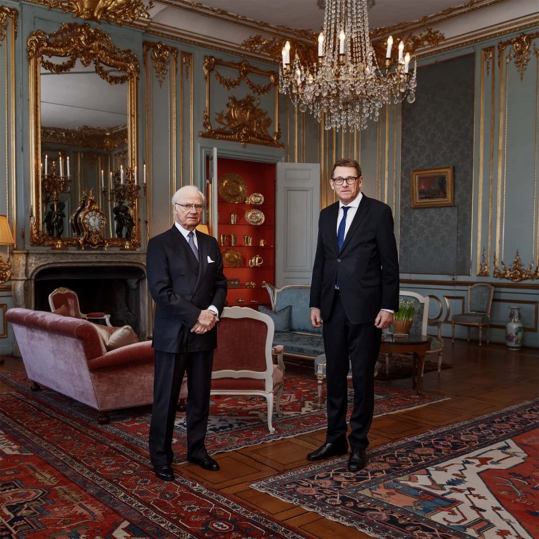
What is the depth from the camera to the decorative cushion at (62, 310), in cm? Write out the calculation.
Opposite edges: (52, 312), (69, 312)
Actual size parallel to the image plane ≈ 13.1 cm
Size in pixels = 69 − 52 = 17 px
Focal length ≈ 590 px
Distance from the camera = focal length × actual size ÷ size in pixels = 590 × 13.1 ÷ 17 = 454.6 cm
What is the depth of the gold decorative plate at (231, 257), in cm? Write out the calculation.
Opposite edges: (222, 257), (243, 257)
Actual size parallel to the image plane ≈ 28.7 cm
Size in pixels = 243 − 222 = 21 px
Distance from the camera = focal length × actual size ÷ size in pixels = 590 × 28.7 ÷ 21 = 806.3 cm
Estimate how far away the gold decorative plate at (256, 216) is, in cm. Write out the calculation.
Opposite edges: (244, 217), (265, 217)
Actual size parallel to the image plane ≈ 28.9 cm
Size in pixels = 265 − 244 = 21 px
Distance from the camera = focal length × actual size ÷ size in pixels = 590 × 28.9 ÷ 21 = 812.0 cm
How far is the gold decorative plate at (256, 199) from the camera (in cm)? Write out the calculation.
Opposite edges: (246, 199), (264, 199)
Actual size parallel to the image plane ≈ 25.5 cm
Size in pixels = 264 − 246 = 18 px
Distance from the camera = focal length × actual size ÷ size in pixels = 590 × 25.5 ÷ 18 = 835.8 cm
